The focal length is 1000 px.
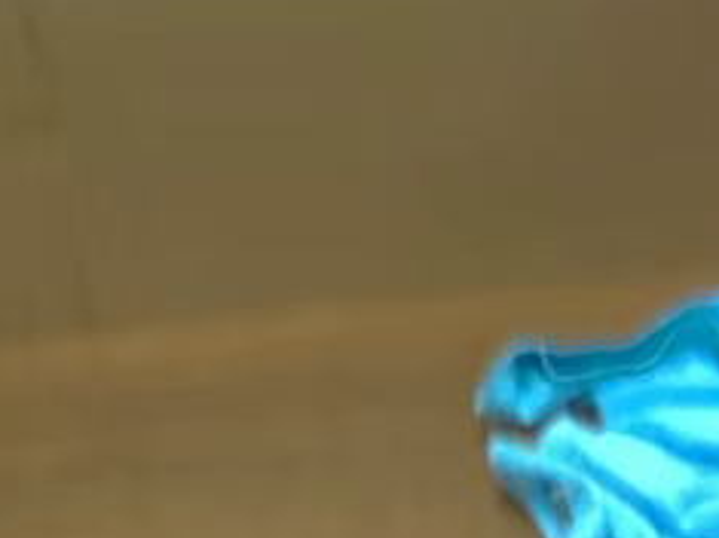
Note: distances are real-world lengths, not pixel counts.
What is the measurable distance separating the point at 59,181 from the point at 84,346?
11.0cm

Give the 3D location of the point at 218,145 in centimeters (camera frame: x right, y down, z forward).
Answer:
(-8.9, -7.7, 61.5)

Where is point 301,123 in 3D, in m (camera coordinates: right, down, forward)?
(-0.038, -0.090, 0.617)

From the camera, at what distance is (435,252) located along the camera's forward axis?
66.4 centimetres

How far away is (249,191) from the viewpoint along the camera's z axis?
0.630 metres

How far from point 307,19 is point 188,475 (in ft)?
0.899

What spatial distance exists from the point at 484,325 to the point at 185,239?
7.62 inches

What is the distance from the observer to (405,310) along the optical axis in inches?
25.81

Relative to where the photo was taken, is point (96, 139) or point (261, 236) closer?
point (96, 139)

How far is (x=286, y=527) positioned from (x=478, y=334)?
0.668 feet

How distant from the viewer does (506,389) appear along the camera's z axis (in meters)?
0.518

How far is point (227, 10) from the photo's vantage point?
58.2 cm

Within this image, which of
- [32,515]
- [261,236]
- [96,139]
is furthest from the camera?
[261,236]

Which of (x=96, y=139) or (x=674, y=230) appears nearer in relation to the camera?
(x=96, y=139)

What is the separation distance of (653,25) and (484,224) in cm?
15.1

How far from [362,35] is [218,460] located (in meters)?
0.264

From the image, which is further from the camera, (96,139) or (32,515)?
(96,139)

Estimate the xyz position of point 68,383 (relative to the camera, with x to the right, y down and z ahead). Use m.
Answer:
(-0.180, 0.071, 0.594)

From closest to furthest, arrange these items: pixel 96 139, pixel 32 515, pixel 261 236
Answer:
pixel 32 515 → pixel 96 139 → pixel 261 236

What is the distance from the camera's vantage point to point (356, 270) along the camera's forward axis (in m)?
0.662

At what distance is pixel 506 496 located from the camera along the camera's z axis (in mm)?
481

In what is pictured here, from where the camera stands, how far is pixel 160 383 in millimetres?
588

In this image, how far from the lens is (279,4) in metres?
0.585
